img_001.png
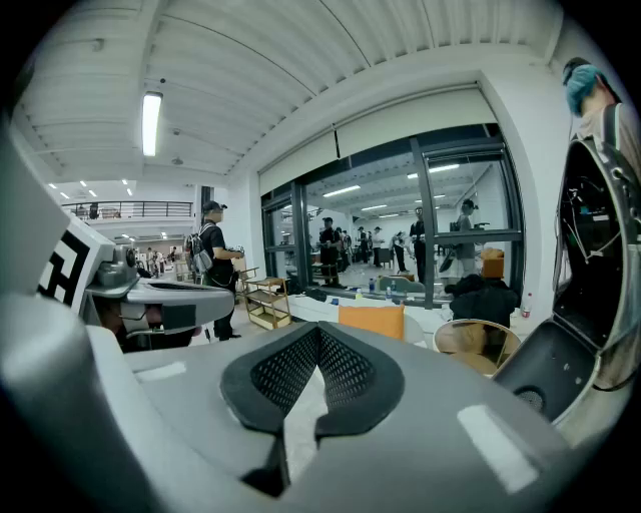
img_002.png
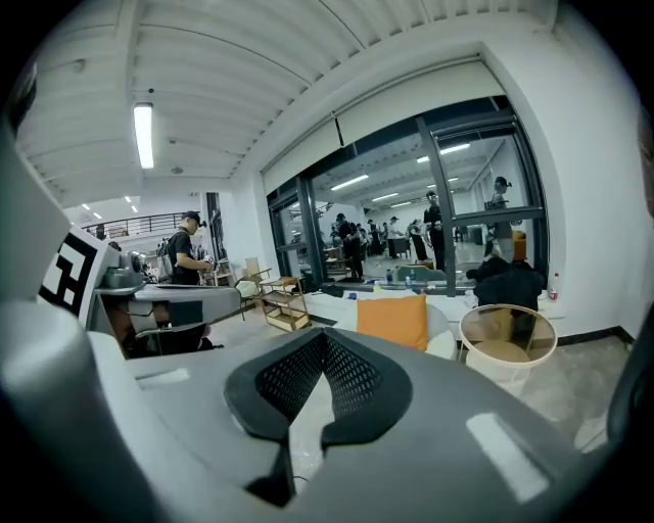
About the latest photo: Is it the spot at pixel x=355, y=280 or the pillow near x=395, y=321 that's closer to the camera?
The pillow near x=395, y=321

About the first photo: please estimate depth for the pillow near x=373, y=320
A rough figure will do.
1.1 metres

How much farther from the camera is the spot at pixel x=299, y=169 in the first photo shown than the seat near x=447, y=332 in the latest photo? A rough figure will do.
1.1 metres

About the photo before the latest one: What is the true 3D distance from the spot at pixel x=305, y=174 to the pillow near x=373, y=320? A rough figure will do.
2.1 metres

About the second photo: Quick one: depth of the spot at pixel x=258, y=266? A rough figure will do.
2.9 metres

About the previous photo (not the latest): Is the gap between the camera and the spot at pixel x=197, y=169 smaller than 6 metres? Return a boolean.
True

